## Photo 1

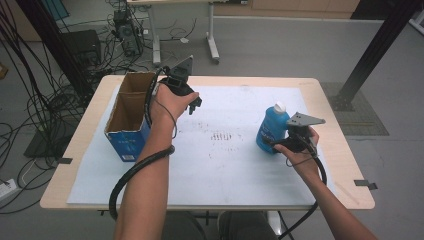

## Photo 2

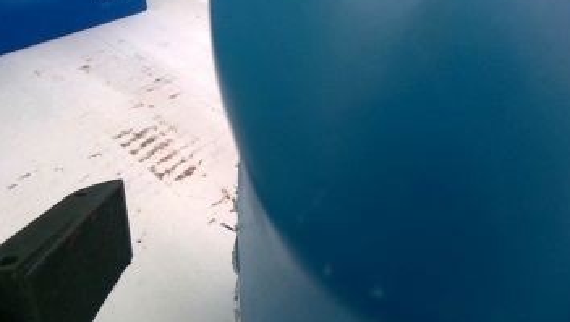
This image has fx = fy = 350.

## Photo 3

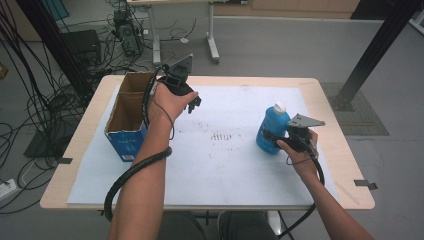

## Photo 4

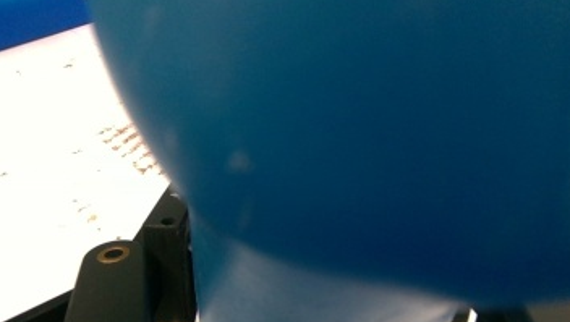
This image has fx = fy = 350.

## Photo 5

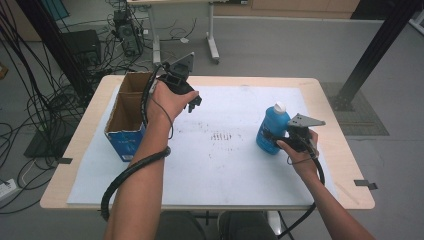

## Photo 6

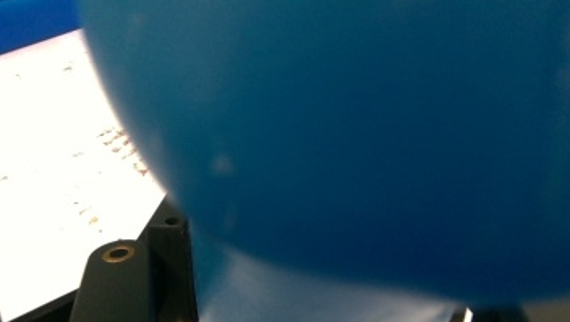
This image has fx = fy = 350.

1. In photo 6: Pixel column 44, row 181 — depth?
The camera is 21.0 cm from pixel column 44, row 181.
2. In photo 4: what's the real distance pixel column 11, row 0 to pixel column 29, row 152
Close to 19.6 cm.
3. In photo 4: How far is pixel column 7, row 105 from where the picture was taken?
26.6 cm from the camera.
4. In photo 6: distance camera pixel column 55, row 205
That's 19.8 cm.
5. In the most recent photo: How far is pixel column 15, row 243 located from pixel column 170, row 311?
~14.8 cm
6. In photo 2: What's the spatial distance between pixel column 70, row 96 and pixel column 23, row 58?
Somewhere around 9.4 cm.
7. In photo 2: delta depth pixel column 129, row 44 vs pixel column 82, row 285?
My estimate is 28.8 cm.
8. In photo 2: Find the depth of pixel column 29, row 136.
24.7 cm from the camera.
